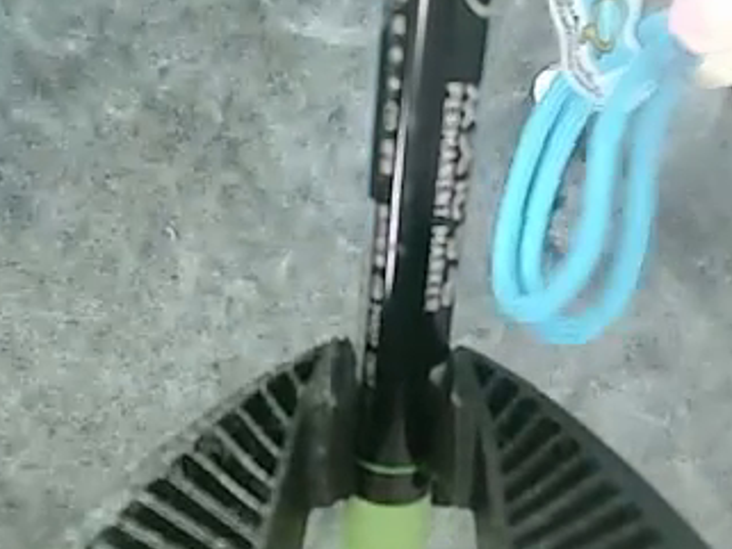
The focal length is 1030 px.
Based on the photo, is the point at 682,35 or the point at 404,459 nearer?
the point at 404,459

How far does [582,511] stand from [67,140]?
6.68 inches

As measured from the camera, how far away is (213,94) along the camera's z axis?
0.764 ft

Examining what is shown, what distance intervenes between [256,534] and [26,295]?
0.165 metres

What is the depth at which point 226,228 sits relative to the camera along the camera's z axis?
24.3 centimetres

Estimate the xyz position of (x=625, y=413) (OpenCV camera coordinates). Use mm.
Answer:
(65, 35, 256)

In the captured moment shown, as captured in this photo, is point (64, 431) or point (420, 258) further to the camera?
point (64, 431)

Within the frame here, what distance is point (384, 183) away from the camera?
12.3cm

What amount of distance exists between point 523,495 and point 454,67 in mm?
48

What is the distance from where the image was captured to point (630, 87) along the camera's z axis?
0.228 meters

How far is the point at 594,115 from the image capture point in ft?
0.755

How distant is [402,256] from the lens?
0.125m

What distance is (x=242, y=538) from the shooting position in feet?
0.336

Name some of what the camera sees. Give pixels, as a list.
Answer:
- pink bead (726, 1)

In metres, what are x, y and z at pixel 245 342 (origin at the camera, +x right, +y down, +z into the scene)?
(-0.029, 0.016, 0.253)

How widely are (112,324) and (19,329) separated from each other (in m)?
0.022

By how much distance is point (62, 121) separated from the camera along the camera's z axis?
237 millimetres
